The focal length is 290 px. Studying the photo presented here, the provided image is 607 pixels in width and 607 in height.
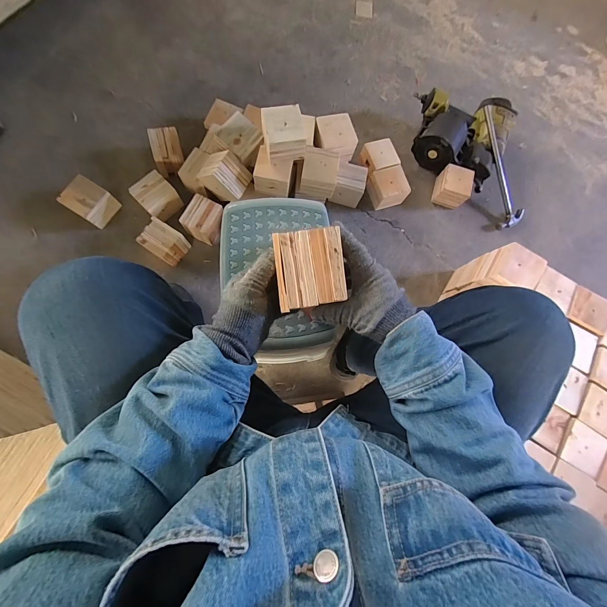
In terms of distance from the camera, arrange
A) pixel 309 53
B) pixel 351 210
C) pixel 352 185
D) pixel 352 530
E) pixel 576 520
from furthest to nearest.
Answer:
1. pixel 309 53
2. pixel 351 210
3. pixel 352 185
4. pixel 576 520
5. pixel 352 530

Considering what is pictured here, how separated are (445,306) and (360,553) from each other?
0.384 m

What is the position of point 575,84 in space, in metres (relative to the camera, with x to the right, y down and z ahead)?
(1.008, -0.812, 1.092)

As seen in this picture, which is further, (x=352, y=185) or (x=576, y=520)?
(x=352, y=185)

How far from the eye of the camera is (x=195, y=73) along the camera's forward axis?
99.3 cm

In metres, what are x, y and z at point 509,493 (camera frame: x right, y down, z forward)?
(0.196, 0.181, 0.280)

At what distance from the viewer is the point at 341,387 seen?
82.6 centimetres

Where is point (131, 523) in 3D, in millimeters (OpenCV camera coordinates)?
(-138, 177, 236)

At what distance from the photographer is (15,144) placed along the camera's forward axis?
0.938 meters

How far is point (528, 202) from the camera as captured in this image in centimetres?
100.0

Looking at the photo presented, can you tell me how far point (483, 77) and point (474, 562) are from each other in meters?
1.452

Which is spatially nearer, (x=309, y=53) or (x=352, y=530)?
(x=352, y=530)

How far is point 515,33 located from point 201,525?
1.747 meters

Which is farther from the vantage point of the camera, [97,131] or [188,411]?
[97,131]

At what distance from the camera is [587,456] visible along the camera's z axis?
61.8cm

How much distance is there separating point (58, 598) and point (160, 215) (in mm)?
821

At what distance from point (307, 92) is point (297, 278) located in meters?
0.962

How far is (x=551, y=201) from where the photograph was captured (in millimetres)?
992

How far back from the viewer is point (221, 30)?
103.0cm

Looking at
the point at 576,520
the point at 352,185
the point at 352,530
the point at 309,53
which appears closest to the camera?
the point at 352,530

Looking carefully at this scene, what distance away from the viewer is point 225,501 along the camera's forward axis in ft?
0.700

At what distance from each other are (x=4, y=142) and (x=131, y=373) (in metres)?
1.134

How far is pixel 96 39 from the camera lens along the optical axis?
100.4 cm
